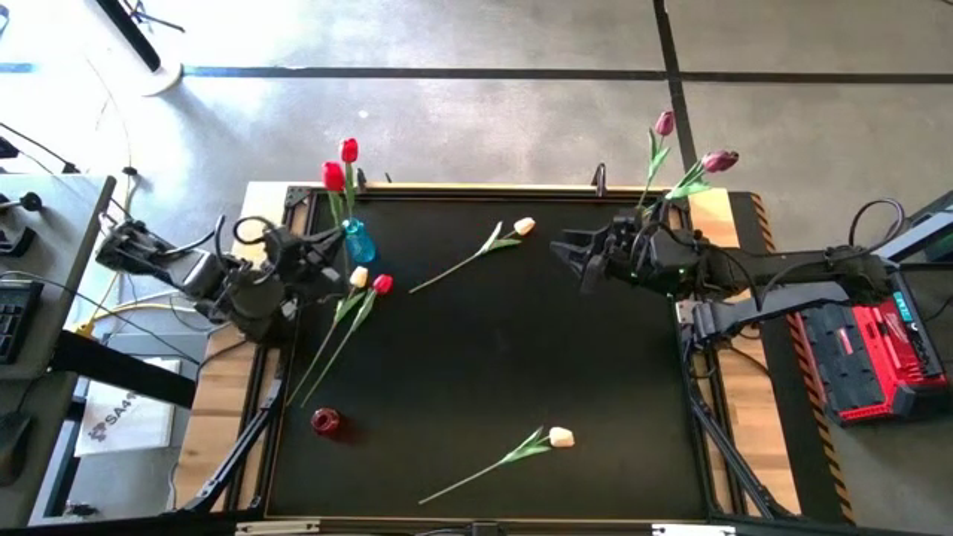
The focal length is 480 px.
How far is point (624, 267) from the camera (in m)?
0.725
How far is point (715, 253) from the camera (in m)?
0.697
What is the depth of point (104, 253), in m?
0.760
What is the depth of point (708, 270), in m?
0.675
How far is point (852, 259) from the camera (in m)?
0.675
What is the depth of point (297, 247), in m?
0.699
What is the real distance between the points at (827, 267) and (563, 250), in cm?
37.4
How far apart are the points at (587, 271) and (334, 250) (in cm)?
41.3
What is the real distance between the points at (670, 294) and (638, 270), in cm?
6.0
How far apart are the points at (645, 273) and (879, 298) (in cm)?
34.8
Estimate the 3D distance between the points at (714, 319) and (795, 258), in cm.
23.6
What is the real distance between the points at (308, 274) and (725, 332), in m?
0.752
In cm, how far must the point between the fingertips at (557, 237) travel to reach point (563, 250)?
4.0
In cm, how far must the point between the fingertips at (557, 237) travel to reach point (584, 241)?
4.8
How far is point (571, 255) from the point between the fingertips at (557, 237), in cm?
5.2
